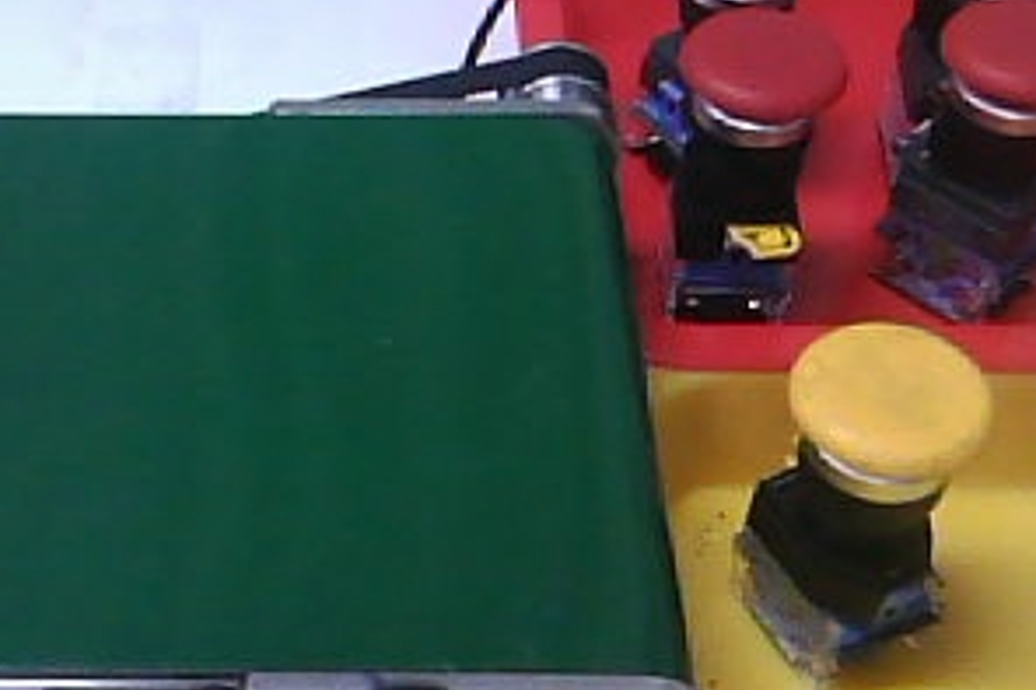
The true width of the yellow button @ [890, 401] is 3.6cm.
